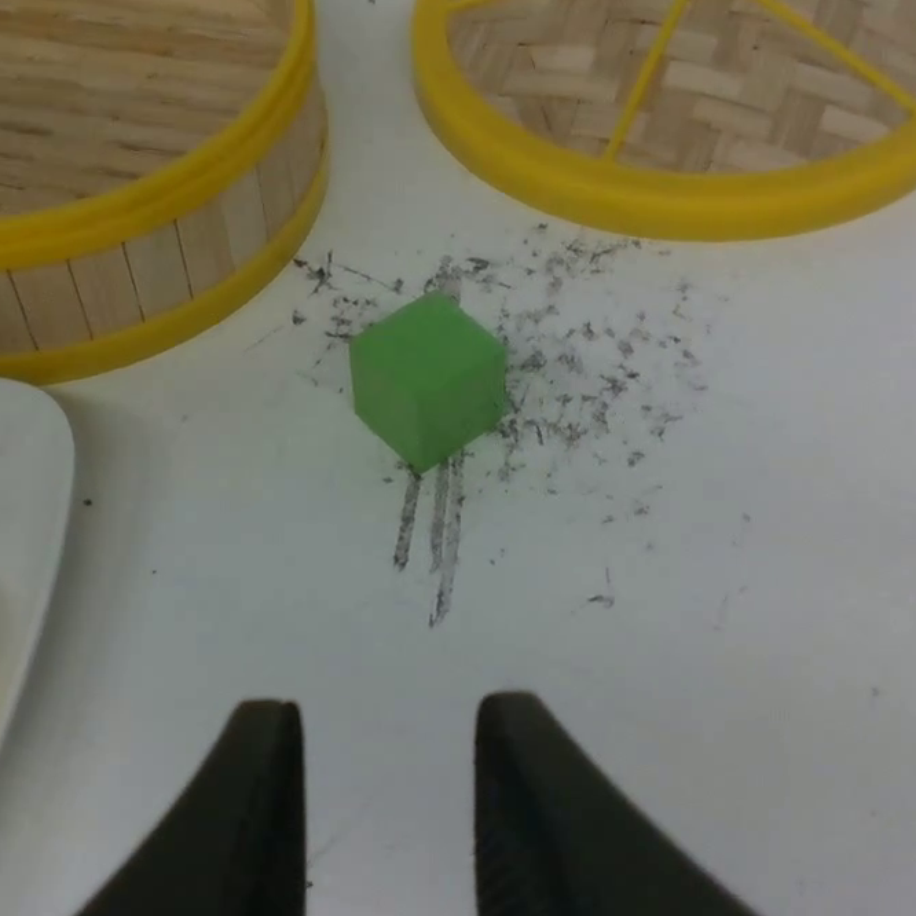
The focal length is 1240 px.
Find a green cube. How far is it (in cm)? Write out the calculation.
Location: (425, 358)
Endpoints: (365, 422), (492, 336)
Apparent size = √((492 - 365)² + (422 - 336)²) = 153 px
Real size ≈ 4.9 cm
Distance = focal length × real size / apparent size = 1240 × 4.9 / 153 = 39.7 cm
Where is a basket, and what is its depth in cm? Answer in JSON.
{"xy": [4, 131], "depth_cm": 46.3}
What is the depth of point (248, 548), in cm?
37.2
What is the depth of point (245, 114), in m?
0.392
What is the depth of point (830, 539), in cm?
35.9
